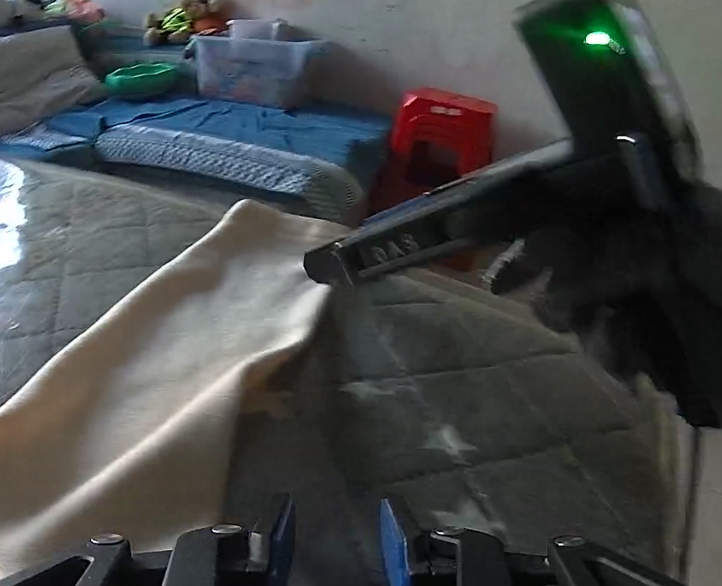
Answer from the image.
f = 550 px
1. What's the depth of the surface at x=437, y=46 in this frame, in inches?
Roughly 68.7 inches
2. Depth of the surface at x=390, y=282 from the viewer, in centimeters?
Roughly 29.6 centimeters
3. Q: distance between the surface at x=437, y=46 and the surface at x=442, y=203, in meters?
Roughly 1.775 meters
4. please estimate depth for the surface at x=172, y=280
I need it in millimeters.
Roughly 260 millimeters
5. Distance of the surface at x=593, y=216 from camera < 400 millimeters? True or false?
True
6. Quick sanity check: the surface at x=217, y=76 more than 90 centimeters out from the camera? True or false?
True
